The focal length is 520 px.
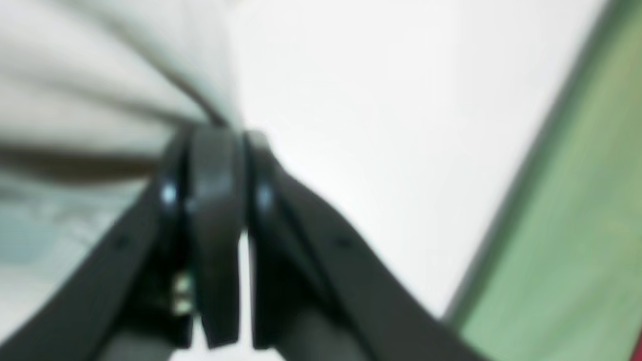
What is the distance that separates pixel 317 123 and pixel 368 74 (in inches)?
1.22

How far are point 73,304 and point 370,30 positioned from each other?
0.602ft

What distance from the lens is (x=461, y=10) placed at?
247 mm

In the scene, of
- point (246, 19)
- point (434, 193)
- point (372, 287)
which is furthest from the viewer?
point (434, 193)

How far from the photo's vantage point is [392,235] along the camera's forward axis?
26.0 centimetres

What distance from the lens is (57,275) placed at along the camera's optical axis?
175mm

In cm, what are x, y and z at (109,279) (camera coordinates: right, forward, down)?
(-3.1, 7.2, 1.4)

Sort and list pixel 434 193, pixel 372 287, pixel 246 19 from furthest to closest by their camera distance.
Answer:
pixel 434 193 > pixel 246 19 > pixel 372 287

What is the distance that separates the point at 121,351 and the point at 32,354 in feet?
0.041

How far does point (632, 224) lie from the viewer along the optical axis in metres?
0.365

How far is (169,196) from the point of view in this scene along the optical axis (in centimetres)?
9.4

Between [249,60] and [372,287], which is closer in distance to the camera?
[372,287]

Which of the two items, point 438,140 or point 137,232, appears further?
point 438,140

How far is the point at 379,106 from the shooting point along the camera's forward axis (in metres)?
0.236

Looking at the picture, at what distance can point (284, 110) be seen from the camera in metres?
0.211

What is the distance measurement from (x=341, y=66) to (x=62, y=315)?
0.175 meters

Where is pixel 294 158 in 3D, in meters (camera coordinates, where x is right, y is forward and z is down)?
(-0.012, 0.219, -0.009)

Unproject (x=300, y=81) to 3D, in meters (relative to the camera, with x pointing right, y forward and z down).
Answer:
(-0.009, 0.212, -0.040)

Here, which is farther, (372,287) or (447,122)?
(447,122)

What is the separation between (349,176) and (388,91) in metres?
0.040

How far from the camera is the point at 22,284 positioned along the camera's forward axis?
170 mm

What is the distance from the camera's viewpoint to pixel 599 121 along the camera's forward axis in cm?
31.8
